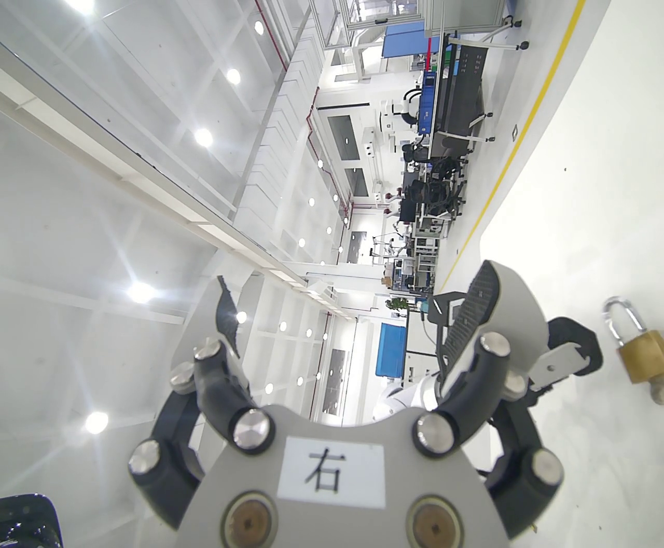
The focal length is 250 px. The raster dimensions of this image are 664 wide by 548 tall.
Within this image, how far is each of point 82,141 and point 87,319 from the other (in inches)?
75.91

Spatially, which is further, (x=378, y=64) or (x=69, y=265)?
(x=378, y=64)

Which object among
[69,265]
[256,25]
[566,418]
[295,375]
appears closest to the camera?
[566,418]

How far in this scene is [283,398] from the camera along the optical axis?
20.328 ft

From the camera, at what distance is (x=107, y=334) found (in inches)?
113.26

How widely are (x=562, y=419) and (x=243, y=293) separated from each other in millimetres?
5472

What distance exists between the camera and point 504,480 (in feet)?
0.224

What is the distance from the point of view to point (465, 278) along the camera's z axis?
149.56 inches

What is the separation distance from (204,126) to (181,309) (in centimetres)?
305.5

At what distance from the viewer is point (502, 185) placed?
8.544 feet

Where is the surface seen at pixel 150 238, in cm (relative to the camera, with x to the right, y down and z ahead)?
(-264.0, -33.1, 344.5)

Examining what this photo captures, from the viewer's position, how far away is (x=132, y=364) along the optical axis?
326.4 cm

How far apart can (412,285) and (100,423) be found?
6248mm

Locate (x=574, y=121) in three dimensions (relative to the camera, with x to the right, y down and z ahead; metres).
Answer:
(0.356, -0.209, 0.342)

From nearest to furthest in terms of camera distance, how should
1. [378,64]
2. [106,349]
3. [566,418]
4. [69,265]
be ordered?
[566,418]
[69,265]
[106,349]
[378,64]

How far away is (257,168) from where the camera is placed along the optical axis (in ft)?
15.556

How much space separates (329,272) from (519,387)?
6700 mm

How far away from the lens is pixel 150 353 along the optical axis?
11.611 ft

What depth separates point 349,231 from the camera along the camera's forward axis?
856.4cm

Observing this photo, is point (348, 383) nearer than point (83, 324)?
No

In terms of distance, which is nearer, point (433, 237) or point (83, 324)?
point (83, 324)

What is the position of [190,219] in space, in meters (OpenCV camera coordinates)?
(-2.026, -0.602, 3.427)

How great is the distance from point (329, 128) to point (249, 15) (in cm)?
295.7
